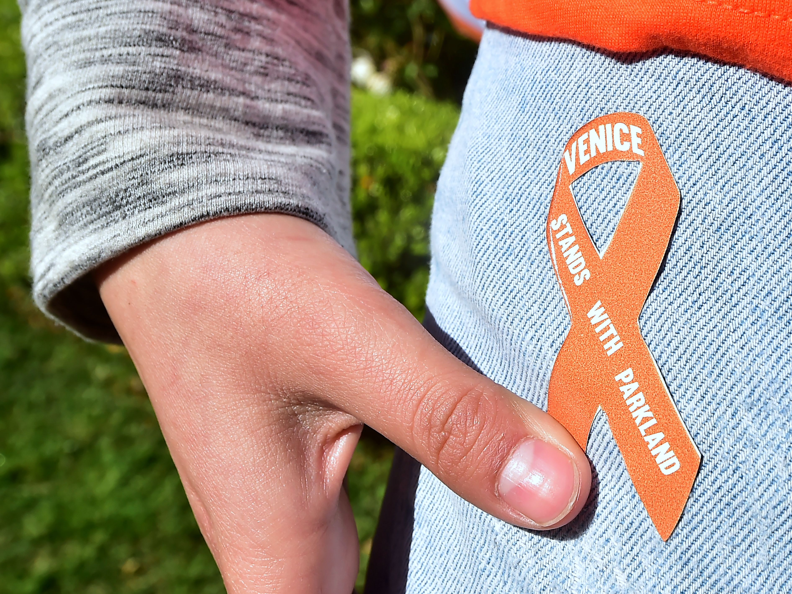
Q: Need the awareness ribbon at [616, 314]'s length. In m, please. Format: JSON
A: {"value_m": 0.084}
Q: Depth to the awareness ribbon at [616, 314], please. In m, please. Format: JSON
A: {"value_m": 0.181}
